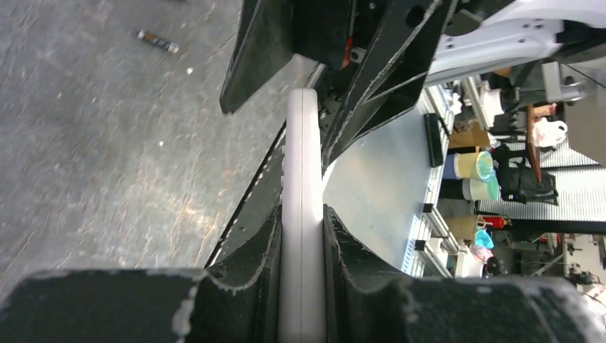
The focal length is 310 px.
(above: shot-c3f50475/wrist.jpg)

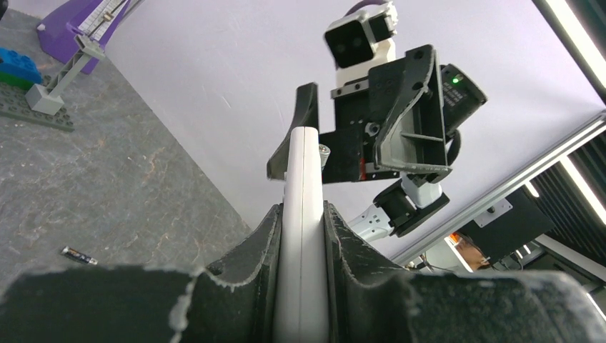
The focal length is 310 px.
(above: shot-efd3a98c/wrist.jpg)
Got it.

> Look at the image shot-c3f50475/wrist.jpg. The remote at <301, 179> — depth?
Around 5.0 inches
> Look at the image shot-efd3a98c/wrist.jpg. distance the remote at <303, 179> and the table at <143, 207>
Around 20.1 inches
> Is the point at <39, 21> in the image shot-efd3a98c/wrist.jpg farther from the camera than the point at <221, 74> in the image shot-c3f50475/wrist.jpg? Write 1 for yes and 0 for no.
1
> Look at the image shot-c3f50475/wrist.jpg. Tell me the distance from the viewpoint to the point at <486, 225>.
Around 144.8 inches
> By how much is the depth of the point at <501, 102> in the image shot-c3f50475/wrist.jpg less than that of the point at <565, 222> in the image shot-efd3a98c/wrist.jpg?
109.9 inches
